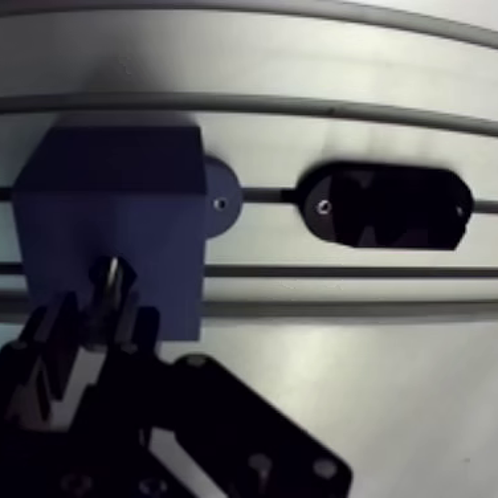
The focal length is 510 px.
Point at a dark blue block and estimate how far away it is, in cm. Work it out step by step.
Location: (109, 191)
Opposite edges: (17, 233), (204, 233)
Size in the image = 204 - 17 = 187 px
Physical size ≈ 7.3 cm
Depth = focal length × physical size / size in the image = 510 × 7.3 / 187 = 19.9 cm
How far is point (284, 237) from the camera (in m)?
0.279
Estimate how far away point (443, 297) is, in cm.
30.9
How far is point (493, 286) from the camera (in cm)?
30.5
